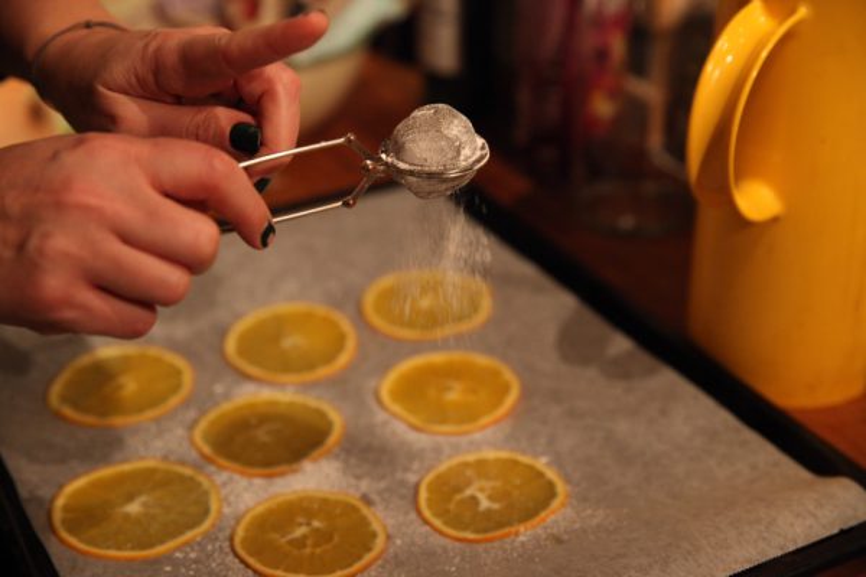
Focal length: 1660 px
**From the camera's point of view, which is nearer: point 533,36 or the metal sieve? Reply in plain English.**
That's the metal sieve.

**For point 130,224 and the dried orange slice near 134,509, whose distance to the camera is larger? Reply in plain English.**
The dried orange slice near 134,509 is deeper.

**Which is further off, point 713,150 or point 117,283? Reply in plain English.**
Point 713,150 lies farther out.

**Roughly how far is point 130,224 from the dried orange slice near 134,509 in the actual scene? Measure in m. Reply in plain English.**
Around 0.199 metres, point to point.

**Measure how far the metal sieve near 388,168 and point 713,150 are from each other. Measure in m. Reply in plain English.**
Around 0.144 metres, point to point.

